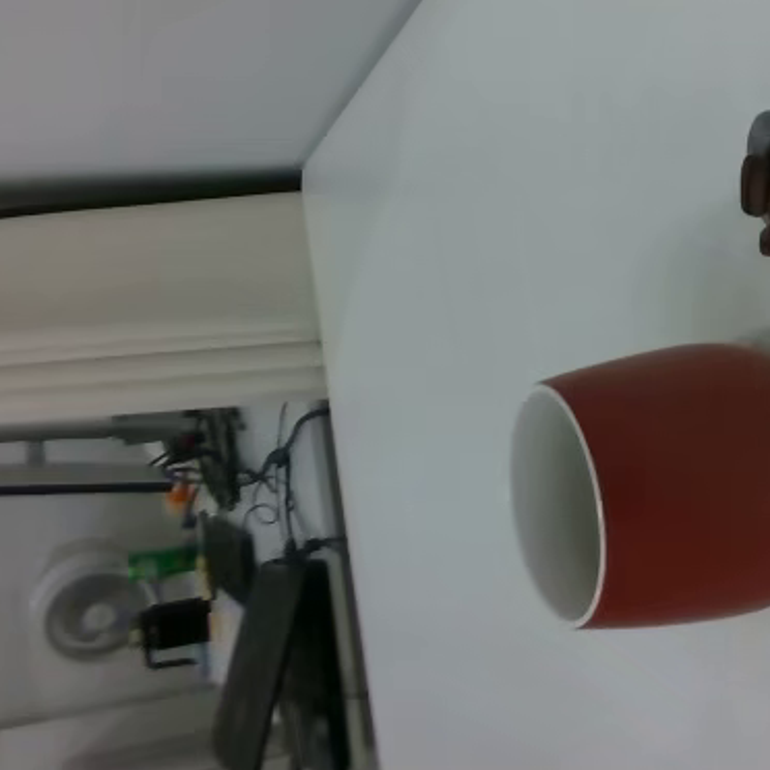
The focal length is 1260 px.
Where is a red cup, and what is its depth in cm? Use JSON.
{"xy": [675, 475], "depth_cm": 37.6}
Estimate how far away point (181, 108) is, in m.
0.872
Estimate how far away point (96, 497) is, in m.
2.813
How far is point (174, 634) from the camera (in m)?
2.351
